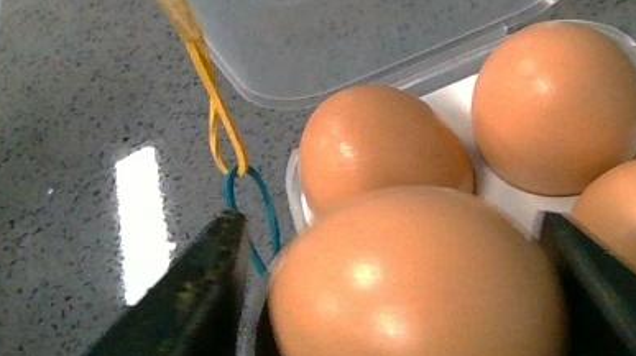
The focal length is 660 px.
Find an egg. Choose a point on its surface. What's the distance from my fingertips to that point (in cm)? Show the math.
Where the fingertips would meet: at (379, 230), depth: about 10.0 cm
Egg: at (416, 312), depth: about 7.5 cm
Forward = object depth - fingertip depth = 7.5 - 10.0 = -2.5 cm
Right of the fingertips: about 0.2 cm
Down from the fingertips: about 0.4 cm
Straight-line distance = sqrt(forward^2 + right^2 + down^2) = sqrt((-2.5)^2 + 0.2^2 + 0.4^2) = 2.5 cm
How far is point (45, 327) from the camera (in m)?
0.222
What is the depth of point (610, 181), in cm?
13.0
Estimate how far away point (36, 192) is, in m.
0.264
